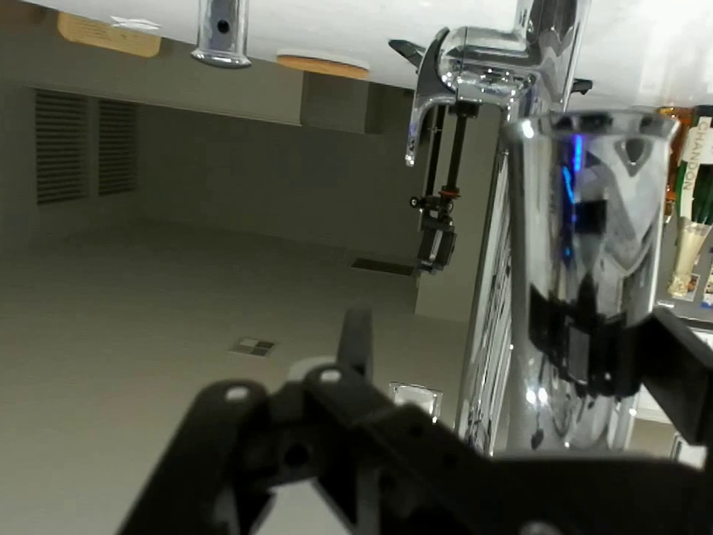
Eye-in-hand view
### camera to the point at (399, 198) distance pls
6.88m

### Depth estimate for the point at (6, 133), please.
5.56m

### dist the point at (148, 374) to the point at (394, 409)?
4.29m

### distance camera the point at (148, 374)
4.05m

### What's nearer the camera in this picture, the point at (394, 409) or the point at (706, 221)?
The point at (394, 409)

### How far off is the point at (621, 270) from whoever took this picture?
0.15m

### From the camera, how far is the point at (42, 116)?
5.90m

